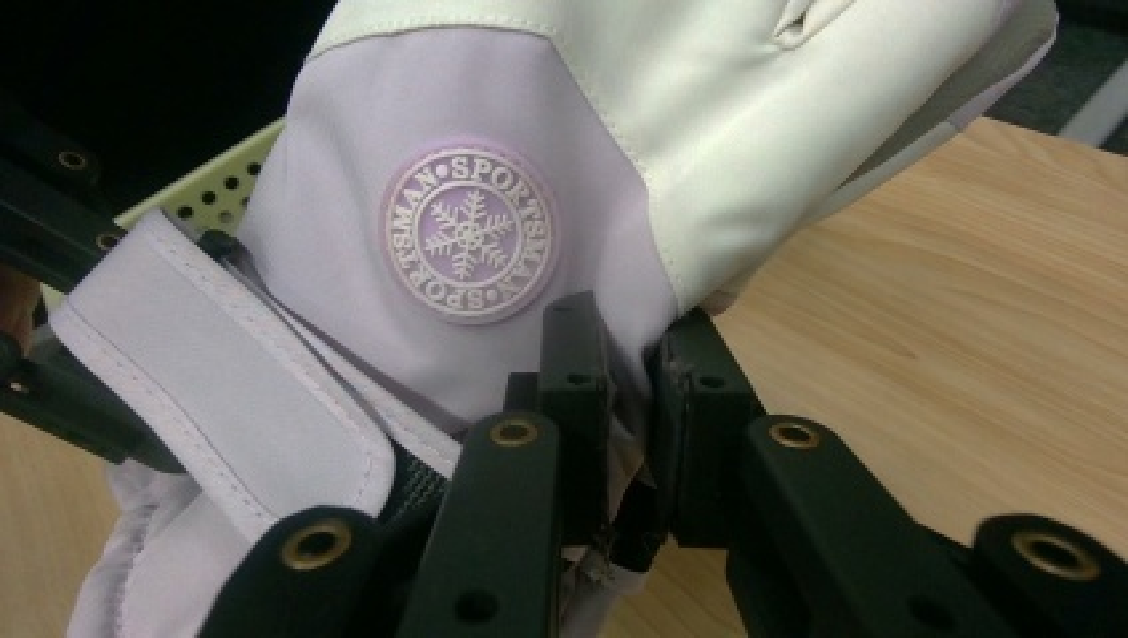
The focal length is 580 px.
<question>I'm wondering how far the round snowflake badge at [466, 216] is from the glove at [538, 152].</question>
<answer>15 mm or so.</answer>
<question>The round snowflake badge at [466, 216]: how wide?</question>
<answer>Approximately 27 mm.</answer>
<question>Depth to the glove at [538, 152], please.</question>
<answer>Estimated at 91 mm.</answer>
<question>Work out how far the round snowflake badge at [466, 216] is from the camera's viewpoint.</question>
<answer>That's 92 mm.</answer>
